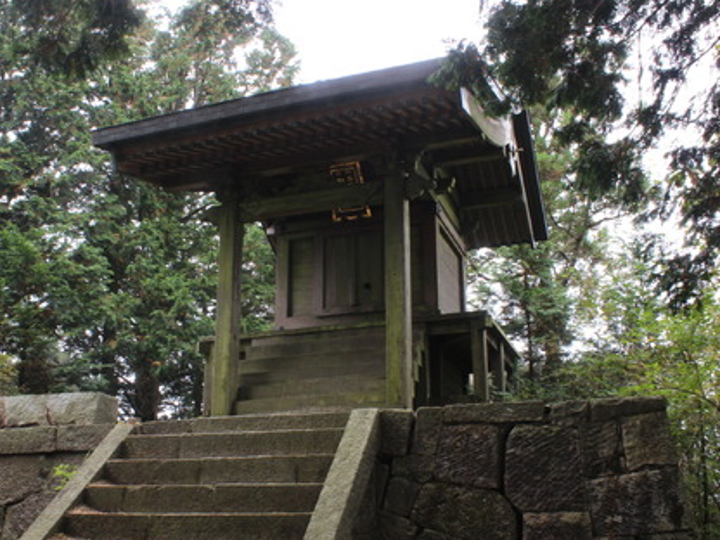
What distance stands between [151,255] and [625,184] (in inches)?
430

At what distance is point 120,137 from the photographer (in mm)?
7583

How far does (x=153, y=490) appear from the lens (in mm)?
5269

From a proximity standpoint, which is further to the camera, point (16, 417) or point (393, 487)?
point (16, 417)

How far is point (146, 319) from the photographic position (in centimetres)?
1461

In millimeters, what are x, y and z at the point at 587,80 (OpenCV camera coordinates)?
(1730, -1445, 6028)

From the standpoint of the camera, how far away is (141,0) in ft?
54.5

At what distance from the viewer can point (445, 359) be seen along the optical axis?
968cm

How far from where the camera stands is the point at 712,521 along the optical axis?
22.0 feet

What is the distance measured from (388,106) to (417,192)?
3.52ft

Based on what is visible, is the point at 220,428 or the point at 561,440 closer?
the point at 561,440

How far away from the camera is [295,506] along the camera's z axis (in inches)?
192

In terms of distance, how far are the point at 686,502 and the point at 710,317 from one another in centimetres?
486

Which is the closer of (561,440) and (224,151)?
(561,440)

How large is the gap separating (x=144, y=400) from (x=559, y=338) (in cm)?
838

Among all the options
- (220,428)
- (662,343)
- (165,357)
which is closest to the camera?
(220,428)

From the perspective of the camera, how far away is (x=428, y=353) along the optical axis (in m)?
8.60

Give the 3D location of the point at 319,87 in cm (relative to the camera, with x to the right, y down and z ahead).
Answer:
(-37, -162, 680)

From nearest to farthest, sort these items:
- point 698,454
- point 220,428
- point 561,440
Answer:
point 561,440
point 220,428
point 698,454

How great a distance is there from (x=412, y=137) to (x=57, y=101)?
1081cm

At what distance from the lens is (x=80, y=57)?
679 cm

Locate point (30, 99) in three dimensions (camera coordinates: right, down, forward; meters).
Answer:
(-6.97, -3.62, 15.69)

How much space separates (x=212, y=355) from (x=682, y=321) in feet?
15.9
